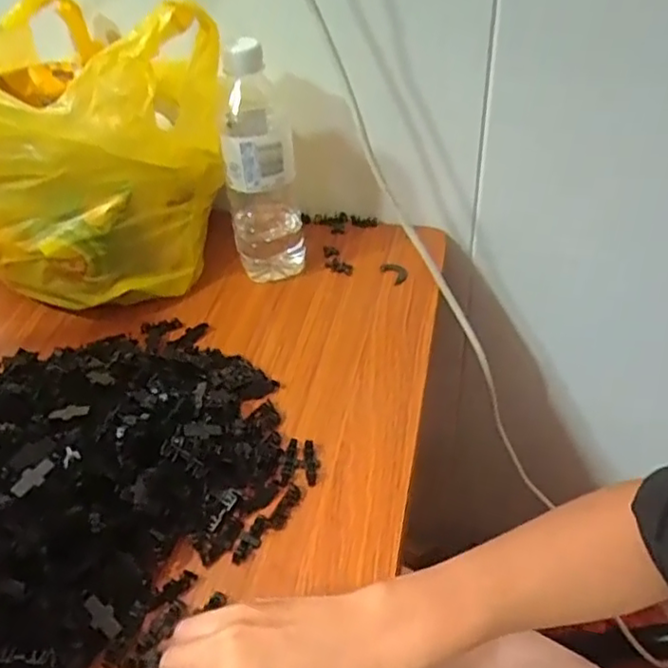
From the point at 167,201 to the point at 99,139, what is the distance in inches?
3.91

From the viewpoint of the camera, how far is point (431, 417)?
79.0 cm

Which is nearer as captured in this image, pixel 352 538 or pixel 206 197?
pixel 352 538

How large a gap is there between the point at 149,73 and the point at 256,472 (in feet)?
0.984

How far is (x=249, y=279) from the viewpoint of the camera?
631mm

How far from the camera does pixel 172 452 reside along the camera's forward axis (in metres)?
0.426

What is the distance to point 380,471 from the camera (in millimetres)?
459

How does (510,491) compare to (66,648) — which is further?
(510,491)

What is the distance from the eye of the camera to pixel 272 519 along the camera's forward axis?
0.430m

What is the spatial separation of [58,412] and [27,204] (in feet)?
0.711

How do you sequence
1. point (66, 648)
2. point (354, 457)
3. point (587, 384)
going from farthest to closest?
point (587, 384) > point (354, 457) > point (66, 648)

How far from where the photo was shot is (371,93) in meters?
0.649

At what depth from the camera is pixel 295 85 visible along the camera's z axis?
0.631 metres

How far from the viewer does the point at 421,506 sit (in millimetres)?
893

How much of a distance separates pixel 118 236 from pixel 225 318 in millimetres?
117

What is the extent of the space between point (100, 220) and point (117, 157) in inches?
2.38

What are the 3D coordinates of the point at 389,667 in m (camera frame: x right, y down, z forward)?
(0.026, 0.158, 0.305)

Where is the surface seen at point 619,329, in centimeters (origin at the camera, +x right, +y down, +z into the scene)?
(26.4, -0.4, 59.6)

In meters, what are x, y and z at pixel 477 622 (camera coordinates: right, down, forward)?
(0.071, 0.142, 0.316)

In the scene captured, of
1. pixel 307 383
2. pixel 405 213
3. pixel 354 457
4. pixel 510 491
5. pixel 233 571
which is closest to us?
pixel 233 571

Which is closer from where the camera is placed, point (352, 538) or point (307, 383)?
point (352, 538)

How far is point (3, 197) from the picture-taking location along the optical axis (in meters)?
0.543

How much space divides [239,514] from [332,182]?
42.9cm
